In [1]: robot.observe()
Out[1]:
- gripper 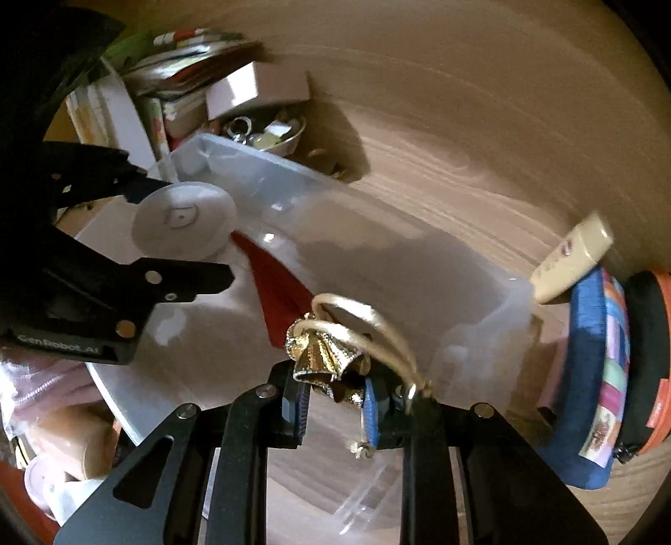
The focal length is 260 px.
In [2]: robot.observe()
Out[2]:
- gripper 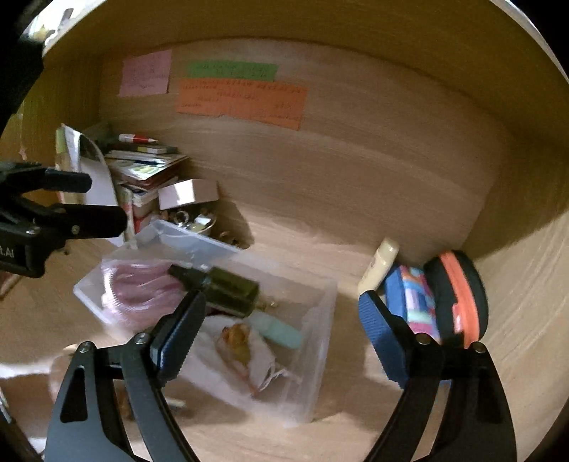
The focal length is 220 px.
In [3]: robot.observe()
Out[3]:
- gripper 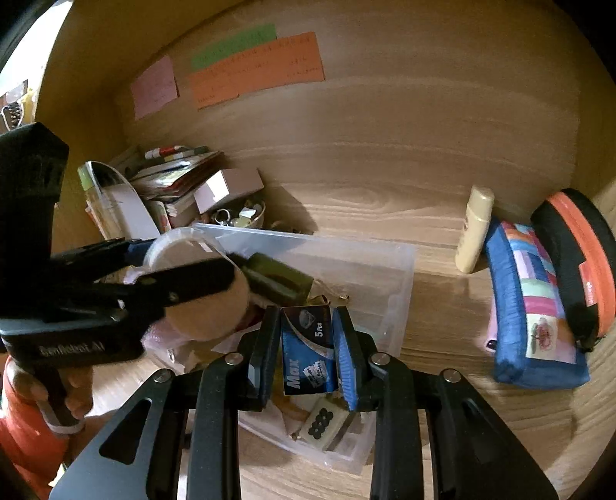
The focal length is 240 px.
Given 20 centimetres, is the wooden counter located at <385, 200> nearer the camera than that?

No

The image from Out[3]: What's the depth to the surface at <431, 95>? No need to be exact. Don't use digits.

Seventeen centimetres

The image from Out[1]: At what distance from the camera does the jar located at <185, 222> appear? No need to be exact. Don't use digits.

Twelve centimetres

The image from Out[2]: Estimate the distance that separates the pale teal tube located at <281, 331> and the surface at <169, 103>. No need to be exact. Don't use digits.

Thirty-nine centimetres

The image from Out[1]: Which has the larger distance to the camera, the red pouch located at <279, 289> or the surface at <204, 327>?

The surface at <204, 327>

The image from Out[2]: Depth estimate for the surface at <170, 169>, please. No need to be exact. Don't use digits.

Thirty-one centimetres

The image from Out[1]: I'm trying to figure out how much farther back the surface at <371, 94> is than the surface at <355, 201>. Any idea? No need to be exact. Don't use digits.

Four centimetres

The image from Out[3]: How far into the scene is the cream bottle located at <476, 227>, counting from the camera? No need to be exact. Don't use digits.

Nineteen centimetres

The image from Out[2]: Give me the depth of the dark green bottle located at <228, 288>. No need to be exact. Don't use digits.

Twenty centimetres

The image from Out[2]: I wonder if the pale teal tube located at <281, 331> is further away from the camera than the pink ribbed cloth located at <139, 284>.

Yes

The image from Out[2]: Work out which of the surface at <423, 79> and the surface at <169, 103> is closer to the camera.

The surface at <423, 79>

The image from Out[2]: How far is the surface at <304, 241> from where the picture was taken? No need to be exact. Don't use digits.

Thirty-six centimetres

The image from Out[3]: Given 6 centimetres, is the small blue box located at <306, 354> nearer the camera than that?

No

